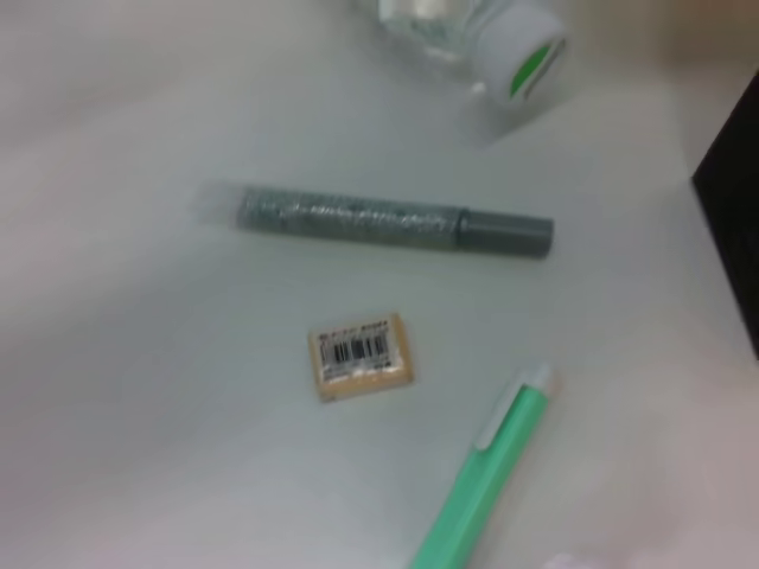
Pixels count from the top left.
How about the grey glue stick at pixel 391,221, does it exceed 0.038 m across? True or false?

False.

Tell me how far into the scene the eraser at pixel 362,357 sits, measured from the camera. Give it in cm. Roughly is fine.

Approx. 23 cm.

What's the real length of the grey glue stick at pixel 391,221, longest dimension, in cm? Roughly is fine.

Approx. 12 cm.

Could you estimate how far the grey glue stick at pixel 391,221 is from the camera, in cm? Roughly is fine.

Approx. 25 cm.

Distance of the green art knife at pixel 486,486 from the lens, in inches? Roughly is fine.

Approx. 9 in.

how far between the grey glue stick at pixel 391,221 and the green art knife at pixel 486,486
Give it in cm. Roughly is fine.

Approx. 9 cm.

